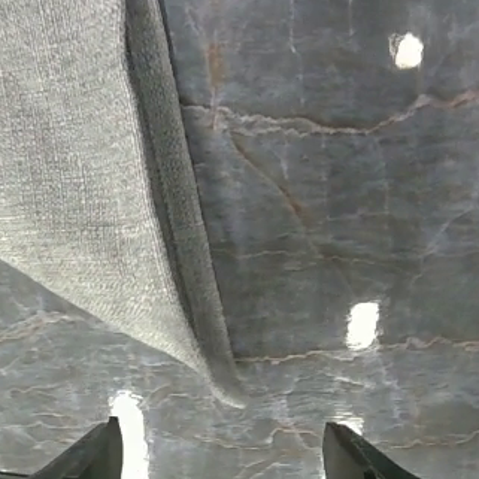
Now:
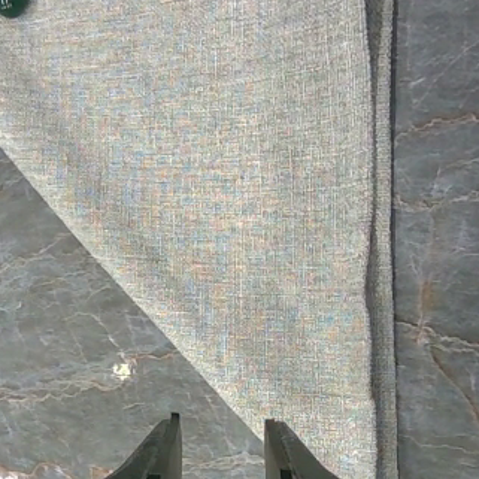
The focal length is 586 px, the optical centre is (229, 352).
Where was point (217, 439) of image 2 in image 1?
[2, 303]
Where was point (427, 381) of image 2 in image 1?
[233, 177]
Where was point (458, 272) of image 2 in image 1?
[248, 24]
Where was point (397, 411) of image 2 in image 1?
[205, 221]
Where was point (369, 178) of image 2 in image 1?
out of view
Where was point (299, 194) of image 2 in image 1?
out of view
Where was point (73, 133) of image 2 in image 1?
out of view
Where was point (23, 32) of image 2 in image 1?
out of view
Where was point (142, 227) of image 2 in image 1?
out of view
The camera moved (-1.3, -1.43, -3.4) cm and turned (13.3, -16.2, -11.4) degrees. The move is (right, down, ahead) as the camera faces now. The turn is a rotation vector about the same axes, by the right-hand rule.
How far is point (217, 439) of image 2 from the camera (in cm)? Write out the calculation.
Match in image 1: (2, 303)
Lens distortion: small
Corrected for the turn = (2, 303) rotated by (-13.3, 16.2, 11.4) degrees = (177, 413)
Parallax in x = 177 - 217 = -40 px
Pixels from centre = 177 - 229 = -52 px
Depth = (focal length * move right - pixels from centre * move ahead) / parallax = (586 * (-1.3) - (-52) * (-3.4)) / (-40) = (-761.8 - 176.8) / (-40) = -938.6 / (-40) = 23.5 cm
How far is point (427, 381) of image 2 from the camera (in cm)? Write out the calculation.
Match in image 1: (233, 177)
Lens distortion: small
Corrected for the turn = (233, 177) rotated by (-13.3, 16.2, 11.4) degrees = (422, 334)
Parallax in y = 334 - 381 = -47 px
Pixels from centre = 334 - 352 = -18 px
Depth = (focal length * move down - pixels from centre * move ahead) / parallax = (586 * (-1.43) - (-18) * (-3.4)) / (-47) = (-837.98 - 61.2) / (-47) = -899.18 / (-47) = 19.1 cm
